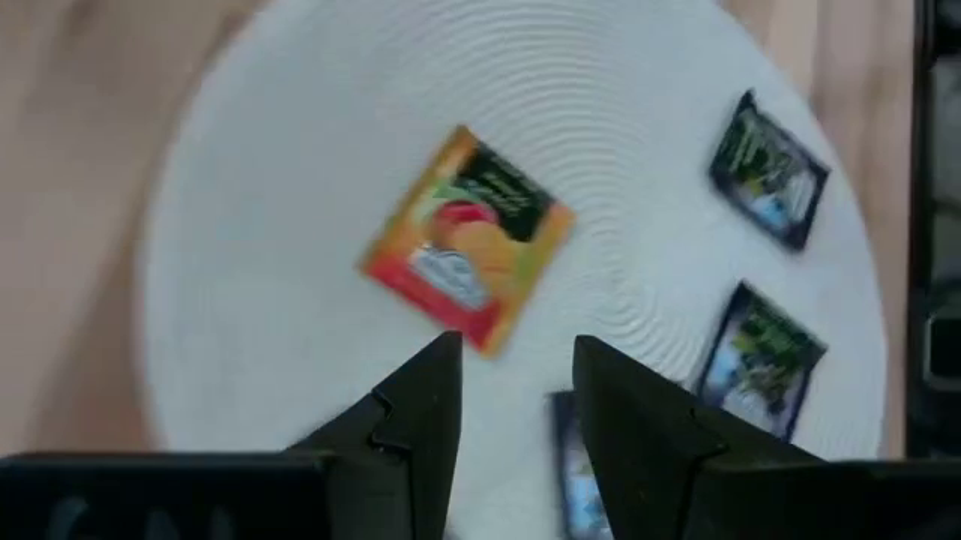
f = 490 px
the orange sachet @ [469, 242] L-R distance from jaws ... 1.7 cm to the left
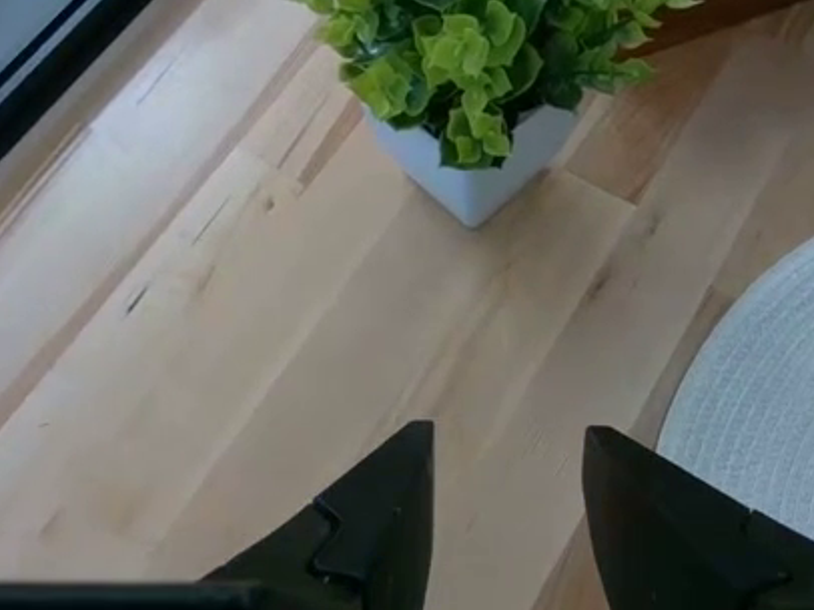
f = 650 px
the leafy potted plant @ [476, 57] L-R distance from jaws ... 0.7 cm to the left
